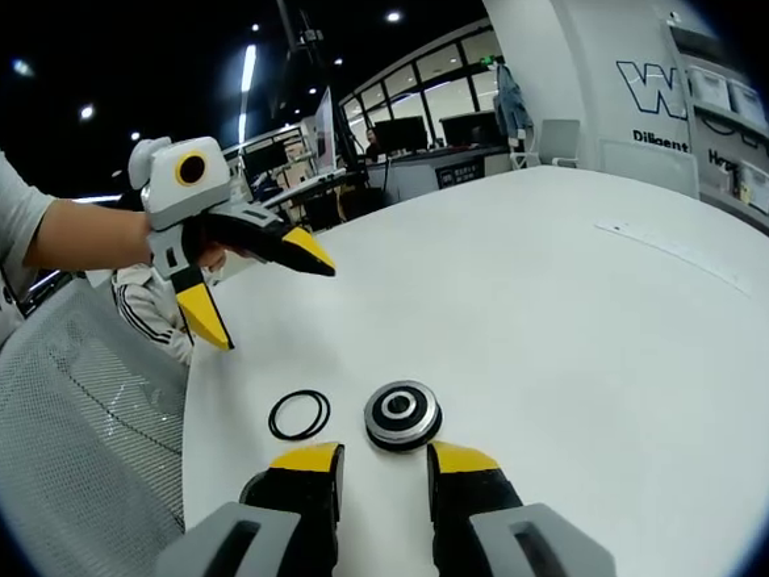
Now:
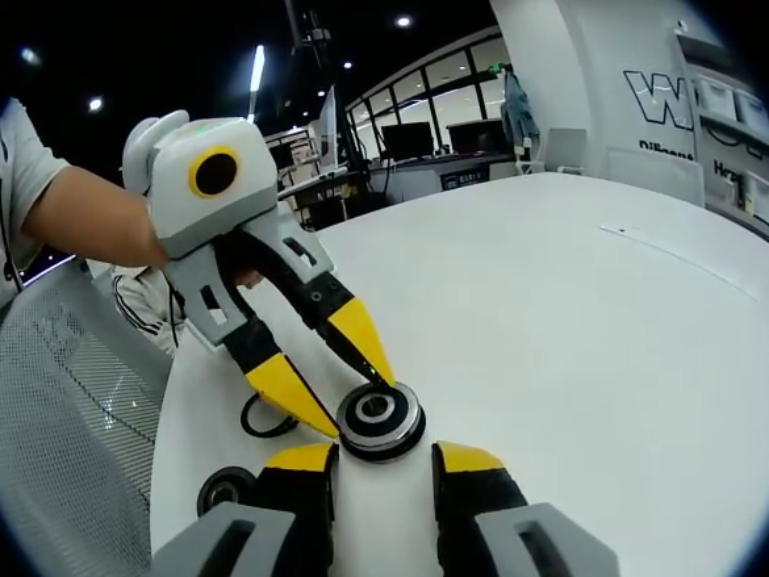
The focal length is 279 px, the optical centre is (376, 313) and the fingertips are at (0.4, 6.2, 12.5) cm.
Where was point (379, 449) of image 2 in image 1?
[403, 441]
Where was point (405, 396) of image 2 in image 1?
[424, 394]
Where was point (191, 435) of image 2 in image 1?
[221, 442]
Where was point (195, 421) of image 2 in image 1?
[223, 427]
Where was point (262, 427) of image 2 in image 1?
[290, 431]
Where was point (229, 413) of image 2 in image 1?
[257, 418]
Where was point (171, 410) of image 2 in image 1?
[197, 417]
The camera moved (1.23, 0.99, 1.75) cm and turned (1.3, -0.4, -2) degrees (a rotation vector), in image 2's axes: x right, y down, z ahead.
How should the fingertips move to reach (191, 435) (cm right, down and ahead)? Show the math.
Same point in image 1: (221, 442)
Lens distortion: too large to triangulate
Estimated depth ≈ 15.6 cm
Right of the camera ≈ -13.5 cm
Down from the camera ≈ 9.0 cm
From the fingertips = (right, down, depth) − fingertips = (-13.5, 9.0, 15.6) − (0.4, 6.2, 12.5) = (-13.9, 2.8, 3.1) cm
Between the fingers? no
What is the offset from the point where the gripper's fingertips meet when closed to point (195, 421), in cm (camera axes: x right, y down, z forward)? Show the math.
Same point in image 1: (223, 427)
Lens distortion: too large to triangulate
Estimated depth ≈ 16.9 cm
Right of the camera ≈ -13.9 cm
Down from the camera ≈ 8.3 cm
From the fingertips = (right, down, depth) − fingertips = (-13.9, 8.3, 16.9) − (0.4, 6.2, 12.5) = (-14.3, 2.1, 4.4) cm
Between the fingers? no
